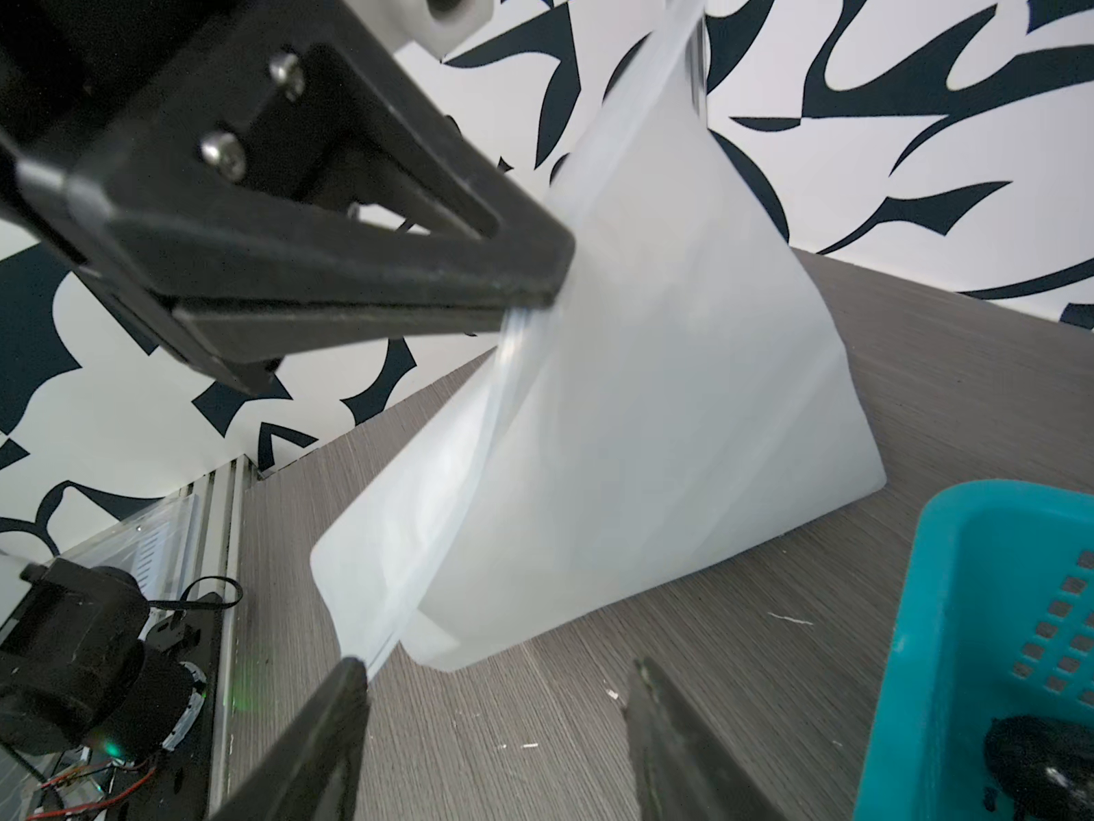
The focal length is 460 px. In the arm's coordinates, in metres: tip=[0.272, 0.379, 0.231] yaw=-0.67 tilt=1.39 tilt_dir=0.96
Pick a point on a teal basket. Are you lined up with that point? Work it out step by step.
Teal basket: at (1045, 599)
Spot straight below the gripper: below the image
Error right in the image ≈ 0.193 m
Error up in the image ≈ 0.067 m
Image right, in the arm's axes = (cos(yaw), sin(yaw)) = (cos(-0.67), sin(-0.67)) = (0.784, -0.621)
Image up, in the arm's axes = (-sin(yaw), cos(yaw)) = (0.621, 0.784)
Move = error right × image right + error up × image up = 0.193 × (0.784, -0.621) + 0.067 × (0.621, 0.784) = (0.193, -0.067) m
New position = tip + move = (0.272, 0.379) + (0.193, -0.067) = (0.465, 0.312) m
Distance to move = √(0.193² + (-0.067)²) = 0.204 m
Lined up (within 0.02 m)? 0.204 ≥ 0.02, so no
